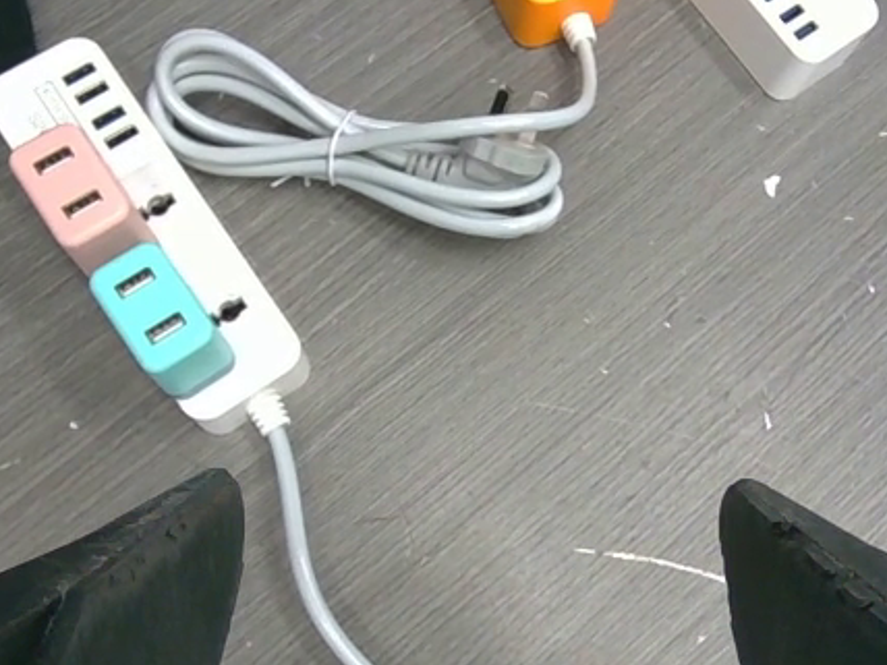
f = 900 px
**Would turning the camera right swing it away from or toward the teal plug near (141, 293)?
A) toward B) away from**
B) away from

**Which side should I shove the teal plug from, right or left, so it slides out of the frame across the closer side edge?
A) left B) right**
B) right

